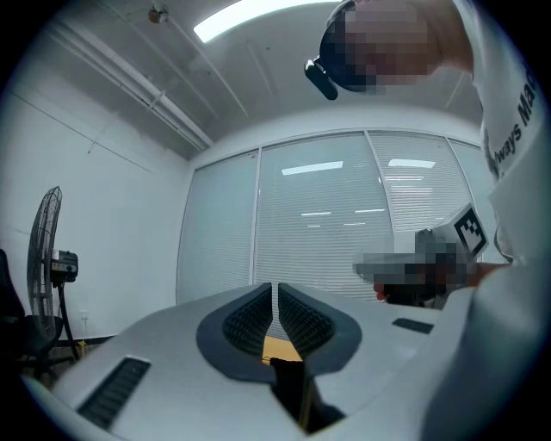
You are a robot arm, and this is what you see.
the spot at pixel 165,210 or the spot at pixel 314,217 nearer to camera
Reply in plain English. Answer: Of the two, the spot at pixel 165,210 and the spot at pixel 314,217, the one nearest the camera is the spot at pixel 314,217.
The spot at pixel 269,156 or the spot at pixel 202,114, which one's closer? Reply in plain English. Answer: Depth-wise, of the spot at pixel 202,114 and the spot at pixel 269,156, the nearer is the spot at pixel 269,156.
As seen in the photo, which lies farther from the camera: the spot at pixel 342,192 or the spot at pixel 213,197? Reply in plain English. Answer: Between the spot at pixel 342,192 and the spot at pixel 213,197, the more distant from the lens is the spot at pixel 213,197.
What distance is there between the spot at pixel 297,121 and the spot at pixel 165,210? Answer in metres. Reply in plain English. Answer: distance from the spot at pixel 297,121 to the spot at pixel 165,210 is roughly 2.11 m
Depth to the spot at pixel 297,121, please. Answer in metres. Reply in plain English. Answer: The spot at pixel 297,121 is at a depth of 1.37 m.
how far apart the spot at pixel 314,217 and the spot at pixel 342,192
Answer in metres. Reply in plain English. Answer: In the real scene, the spot at pixel 314,217 and the spot at pixel 342,192 are separated by 0.32 m, point to point.
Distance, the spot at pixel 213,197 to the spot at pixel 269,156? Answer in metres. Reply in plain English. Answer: The distance of the spot at pixel 213,197 from the spot at pixel 269,156 is about 0.83 m.
